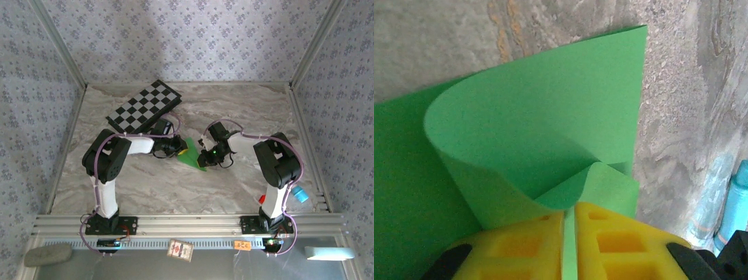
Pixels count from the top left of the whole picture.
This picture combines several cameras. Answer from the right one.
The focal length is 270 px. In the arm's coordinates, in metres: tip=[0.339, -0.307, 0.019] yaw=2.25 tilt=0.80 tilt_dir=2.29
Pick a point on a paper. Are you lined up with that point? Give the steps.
Paper: pixel (539, 116)
Spot straight below the gripper: (560, 212)
Offset right in the picture: about -0.009 m
Offset up in the picture: about 0.040 m
Picture right, in the arm's axes = (cos(yaw), sin(yaw)) = (cos(2.25), sin(2.25)) = (-0.628, 0.778)
Picture up, in the arm's axes = (-sin(yaw), cos(yaw)) = (-0.778, -0.628)
Move = offset right * picture right + offset up * picture up = -0.009 * (-0.628, 0.778) + 0.040 * (-0.778, -0.628) = (-0.025, -0.032) m
Target = tip + move = (0.339, -0.307) + (-0.025, -0.032) = (0.314, -0.339) m
Length of the move = sqrt((-0.025)^2 + (-0.032)^2) = 0.041 m
Lined up (within 0.02 m)? 0.041 >= 0.02, so no
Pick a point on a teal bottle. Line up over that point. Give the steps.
Teal bottle: pixel (736, 198)
Spot straight below the gripper: (560, 212)
Offset right in the picture: about 0.342 m
Offset up in the picture: about -0.199 m, after correcting for the viewing angle (in raw pixels, the point is above the landing spot)
Picture right, in the arm's axes = (cos(yaw), sin(yaw)) = (cos(2.25), sin(2.25)) = (-0.628, 0.778)
Picture up, in the arm's axes = (-sin(yaw), cos(yaw)) = (-0.778, -0.628)
Move = offset right * picture right + offset up * picture up = 0.342 * (-0.628, 0.778) + (-0.199) * (-0.778, -0.628) = (-0.060, 0.391) m
Target = tip + move = (0.339, -0.307) + (-0.060, 0.391) = (0.279, 0.084) m
Length of the move = sqrt((-0.060)^2 + 0.391^2) = 0.396 m
Lined up before the move (within 0.02 m)? 0.396 >= 0.02, so no
